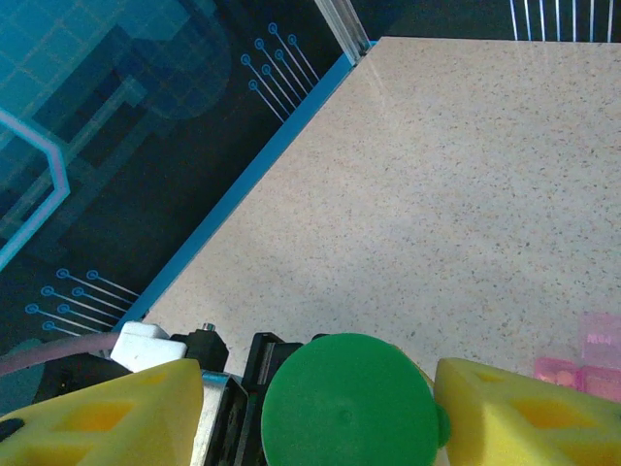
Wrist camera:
Question: How far does the camera sit from the metal corner post near <344, 23>? Answer in a sentence.
Answer: The depth at the metal corner post near <344, 23> is 70.3 centimeters.

Question: The spot at pixel <121, 313> — depth? Answer in a sentence.
Answer: The spot at pixel <121, 313> appears at a camera distance of 69.7 centimeters.

Question: In terms of depth, which comes first from the camera: the speckled beige table near <437, 194> or the spot at pixel <192, 382>? Answer in a sentence.
Answer: Depth-wise, of the speckled beige table near <437, 194> and the spot at pixel <192, 382>, the nearer is the spot at pixel <192, 382>.

Question: I want to know how far the spot at pixel <136, 323> is from the spot at pixel <441, 178>. Answer in a sentence.
Answer: The direct distance between the spot at pixel <136, 323> and the spot at pixel <441, 178> works out to 40.0 centimeters.

Question: Can you see whether the spot at pixel <22, 387> or the spot at pixel <538, 83> is farther from the camera? Answer in a sentence.
Answer: In terms of distance to the camera, between the spot at pixel <22, 387> and the spot at pixel <538, 83> the larger belongs to the spot at pixel <538, 83>.

